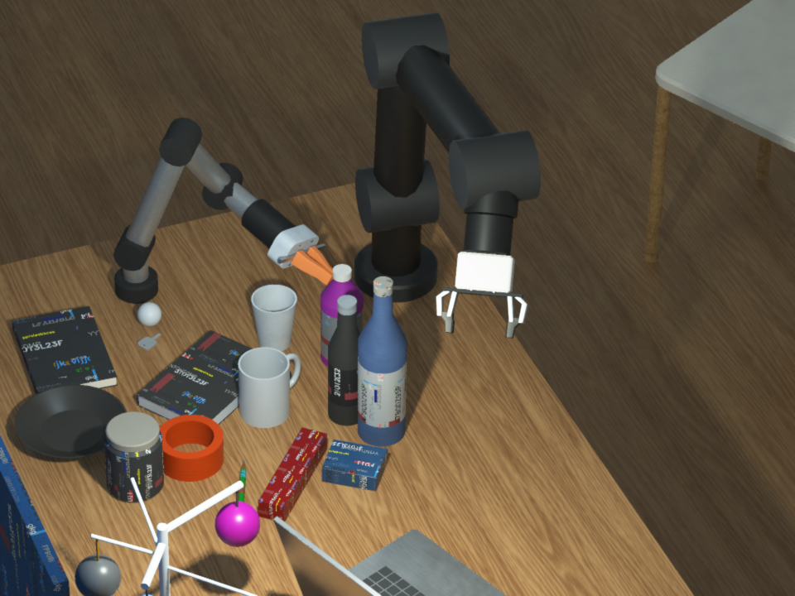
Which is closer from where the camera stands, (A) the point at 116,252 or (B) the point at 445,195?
(A) the point at 116,252

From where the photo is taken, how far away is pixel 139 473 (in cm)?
486.5

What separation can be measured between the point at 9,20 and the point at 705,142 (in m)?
1.587

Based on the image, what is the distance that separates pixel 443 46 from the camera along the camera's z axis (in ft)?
16.343

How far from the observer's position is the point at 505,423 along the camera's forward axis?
5.063 meters

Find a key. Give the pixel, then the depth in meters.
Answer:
(148,342), 5.206 meters

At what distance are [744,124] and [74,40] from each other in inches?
67.19

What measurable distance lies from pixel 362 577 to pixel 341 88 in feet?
7.611

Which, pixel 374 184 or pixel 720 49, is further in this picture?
pixel 720 49

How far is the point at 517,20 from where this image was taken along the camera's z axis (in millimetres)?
7128

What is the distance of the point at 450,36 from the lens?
23.206 ft

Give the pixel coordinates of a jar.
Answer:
(133, 456)

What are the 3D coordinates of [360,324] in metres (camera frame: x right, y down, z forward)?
(-0.059, 0.042, 5.123)

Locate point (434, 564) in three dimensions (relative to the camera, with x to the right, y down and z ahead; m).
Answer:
(0.056, 0.403, 4.788)

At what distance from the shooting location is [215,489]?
4.932 metres

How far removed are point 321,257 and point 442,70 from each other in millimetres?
444

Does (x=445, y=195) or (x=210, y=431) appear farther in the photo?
(x=445, y=195)

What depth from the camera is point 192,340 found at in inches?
205.33

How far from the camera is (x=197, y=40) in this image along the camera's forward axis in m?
7.048
